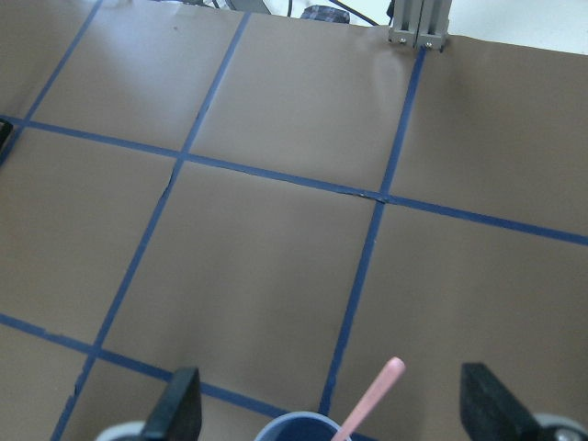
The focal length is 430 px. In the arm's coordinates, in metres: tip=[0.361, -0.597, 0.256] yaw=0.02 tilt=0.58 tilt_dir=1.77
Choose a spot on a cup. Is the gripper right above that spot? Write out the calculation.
Cup: pixel (297, 426)
Where the gripper would land: (344, 407)
Error right in the picture: about -0.034 m
Error up in the picture: about -0.015 m
Picture right, in the arm's axes = (cos(yaw), sin(yaw)) = (cos(0.02), sin(0.02)) = (1.000, 0.020)
Picture up, in the arm's axes = (-sin(yaw), cos(yaw)) = (-0.020, 1.000)
Move = error right * picture right + error up * picture up = -0.034 * (1.000, 0.020) + (-0.015) * (-0.020, 1.000) = (-0.034, -0.016) m
New position = tip + move = (0.361, -0.597) + (-0.034, -0.016) = (0.327, -0.613) m
Distance to move = sqrt((-0.034)^2 + (-0.016)^2) = 0.038 m
Lined up (within 0.02 m)? 0.038 >= 0.02, so no
